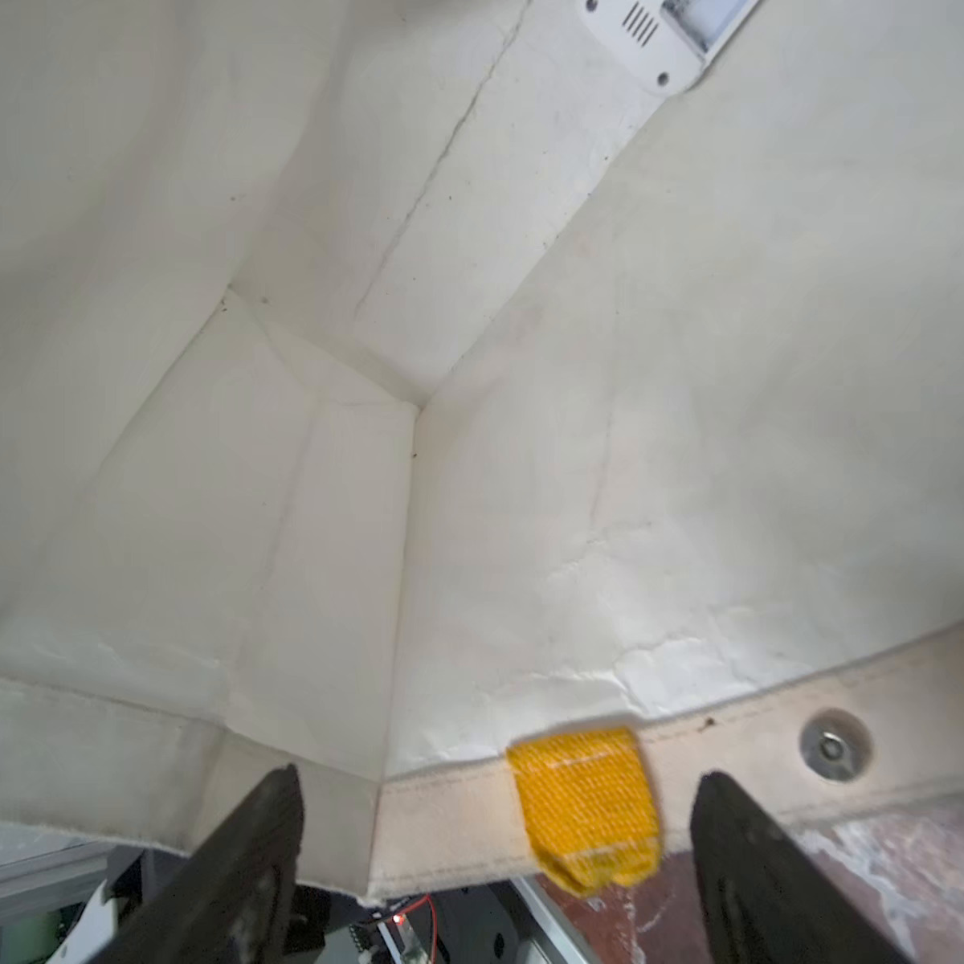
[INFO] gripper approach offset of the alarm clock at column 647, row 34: 18.2 cm.
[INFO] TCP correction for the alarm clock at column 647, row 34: 5.5 cm right / 13.7 cm up.
